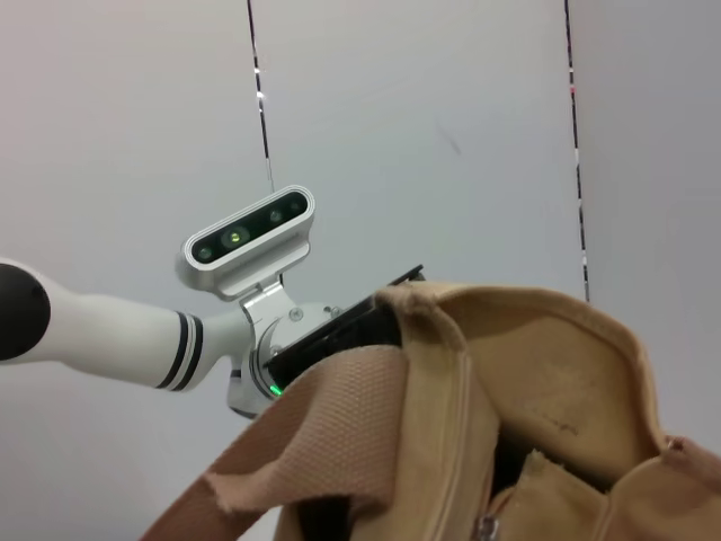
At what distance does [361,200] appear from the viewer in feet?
2.872

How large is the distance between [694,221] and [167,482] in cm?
68.3

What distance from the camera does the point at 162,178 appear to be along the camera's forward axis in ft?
2.676

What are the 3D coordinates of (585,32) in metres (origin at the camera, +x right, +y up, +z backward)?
(0.281, 0.311, -0.891)

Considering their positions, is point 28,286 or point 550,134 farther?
point 550,134

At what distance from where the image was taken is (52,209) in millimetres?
788

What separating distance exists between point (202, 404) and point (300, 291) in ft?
0.596

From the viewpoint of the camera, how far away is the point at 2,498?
2.590 feet

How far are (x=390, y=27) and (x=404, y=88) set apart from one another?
0.077 m

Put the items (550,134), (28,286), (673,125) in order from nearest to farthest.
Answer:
(28,286), (673,125), (550,134)

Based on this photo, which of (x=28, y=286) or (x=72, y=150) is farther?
(x=72, y=150)

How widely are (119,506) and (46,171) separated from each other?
402mm

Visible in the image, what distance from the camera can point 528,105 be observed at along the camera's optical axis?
3.020ft

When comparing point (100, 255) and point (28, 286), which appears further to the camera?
point (100, 255)

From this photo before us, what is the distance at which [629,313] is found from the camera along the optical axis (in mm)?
901

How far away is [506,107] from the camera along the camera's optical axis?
91.3 cm

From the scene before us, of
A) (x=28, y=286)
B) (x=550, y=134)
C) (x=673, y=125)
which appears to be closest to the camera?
(x=28, y=286)

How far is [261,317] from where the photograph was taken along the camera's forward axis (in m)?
0.396

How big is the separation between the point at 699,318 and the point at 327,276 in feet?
1.441

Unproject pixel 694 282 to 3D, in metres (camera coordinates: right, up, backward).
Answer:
(0.369, -0.011, -0.779)

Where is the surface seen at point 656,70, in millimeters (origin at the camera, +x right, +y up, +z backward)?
(326, 229, -781)

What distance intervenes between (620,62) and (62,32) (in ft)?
2.151

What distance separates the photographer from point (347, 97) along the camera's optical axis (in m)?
0.863
